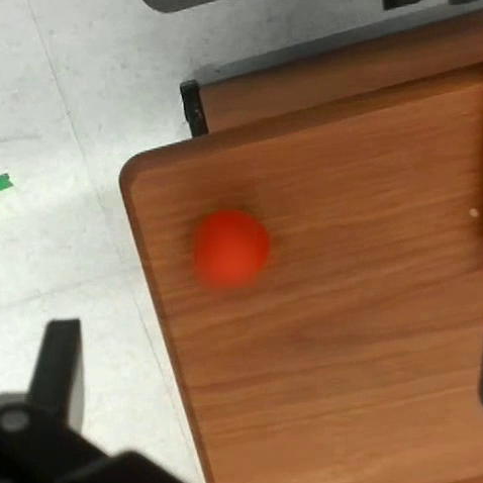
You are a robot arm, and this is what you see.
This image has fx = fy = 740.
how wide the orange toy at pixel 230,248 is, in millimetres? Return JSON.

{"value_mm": 45}

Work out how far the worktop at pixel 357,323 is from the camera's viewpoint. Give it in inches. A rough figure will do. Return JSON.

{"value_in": 18}

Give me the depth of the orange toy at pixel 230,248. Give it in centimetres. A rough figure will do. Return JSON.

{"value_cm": 40}

